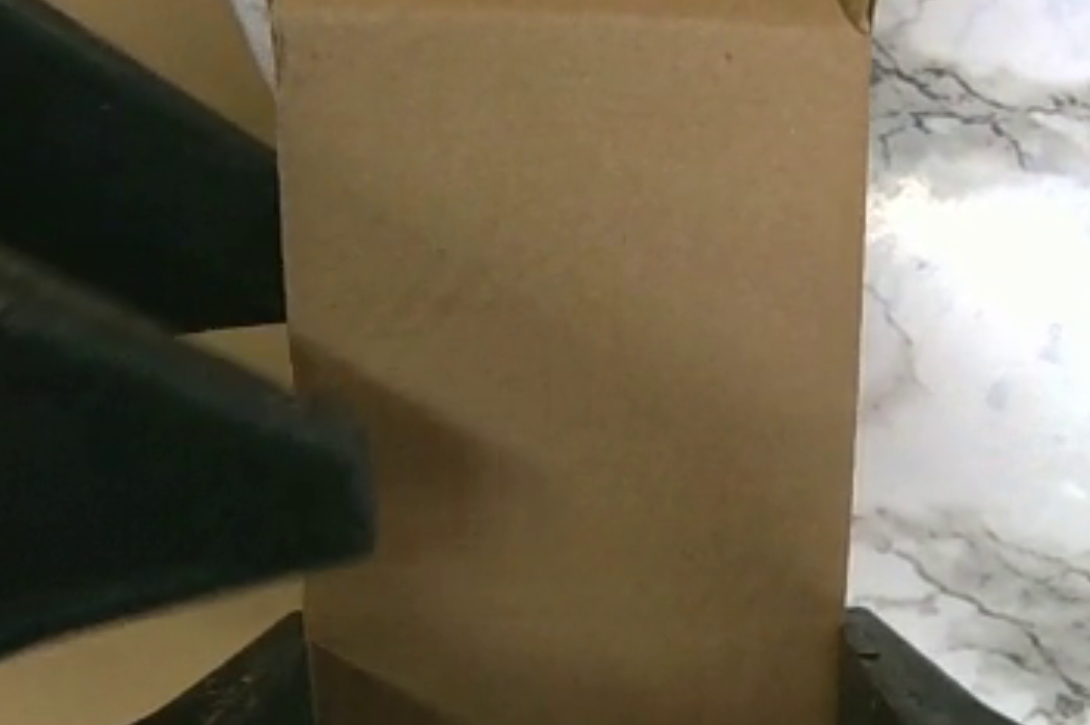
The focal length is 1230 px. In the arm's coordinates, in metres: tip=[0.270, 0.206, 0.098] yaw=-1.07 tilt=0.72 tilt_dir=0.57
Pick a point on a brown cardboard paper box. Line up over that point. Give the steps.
Brown cardboard paper box: pixel (577, 51)
Where the gripper would land: (581, 637)
Error right in the picture ≈ 0.002 m
Error up in the picture ≈ 0.065 m
Picture right, in the arm's axes = (cos(yaw), sin(yaw)) = (cos(-1.07), sin(-1.07)) = (0.480, -0.877)
Picture up, in the arm's axes = (-sin(yaw), cos(yaw)) = (0.877, 0.480)
Move = error right * picture right + error up * picture up = 0.002 * (0.480, -0.877) + 0.065 * (0.877, 0.480) = (0.058, 0.029) m
Goal = tip + move = (0.270, 0.206) + (0.058, 0.029) = (0.328, 0.235) m
Length of the move = sqrt(0.058^2 + 0.029^2) = 0.065 m
Lined up before the move (within 0.02 m)? 0.065 >= 0.02, so no
